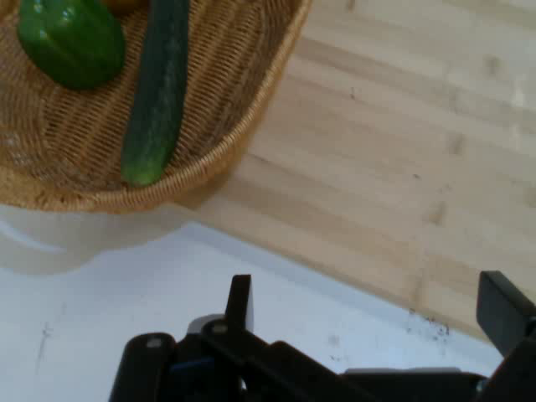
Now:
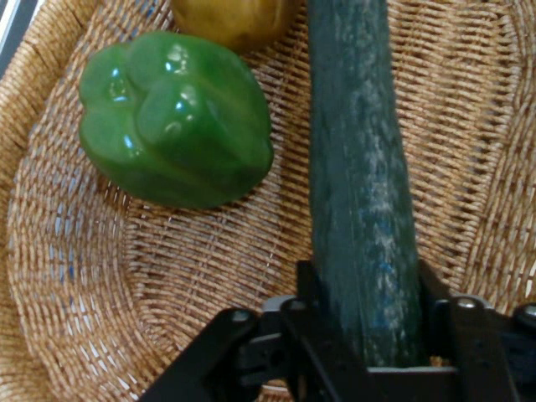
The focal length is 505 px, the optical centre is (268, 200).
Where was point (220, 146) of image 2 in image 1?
[87, 41]
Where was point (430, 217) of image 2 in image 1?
[207, 101]
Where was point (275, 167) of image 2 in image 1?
[129, 76]
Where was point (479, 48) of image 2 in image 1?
[245, 23]
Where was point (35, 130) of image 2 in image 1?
out of view
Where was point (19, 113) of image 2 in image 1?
out of view
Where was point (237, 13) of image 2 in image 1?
out of view
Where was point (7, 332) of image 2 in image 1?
out of view
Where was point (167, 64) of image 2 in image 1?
out of view
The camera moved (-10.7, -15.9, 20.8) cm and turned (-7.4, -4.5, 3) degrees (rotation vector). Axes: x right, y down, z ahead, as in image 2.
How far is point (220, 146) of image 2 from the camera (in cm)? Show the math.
Match in image 1: (87, 41)
Lens distortion: small
Without the rotation = (87, 41) rotated by (7.4, 4.5, -3) degrees = (113, -20)
Shift in y = -20 - 146 = -166 px
Pixels from centre = -20 - 200 = -220 px
Depth = (focal length × move down - pixels from centre × move ahead) / shift = (505 × (-15.9) - (-220) × 20.8) / (-166) = (-8029.5 - (-4576)) / (-166) = -3453.5 / (-166) = 20.8 cm
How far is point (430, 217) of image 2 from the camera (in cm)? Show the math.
Match in image 1: (207, 101)
Lens distortion: small
Without the rotation = (207, 101) rotated by (7.4, 4.5, -3) degrees = (239, 34)
Shift in x = 239 - 430 = -191 px
Pixels from centre = 239 - 268 = -29 px
Depth = (focal length × move right - pixels from centre × move ahead) / shift = (505 × (-10.7) - (-29) × 20.8) / (-191) = (-5403.5 - (-603.2)) / (-191) = -4800.3 / (-191) = 25.1 cm
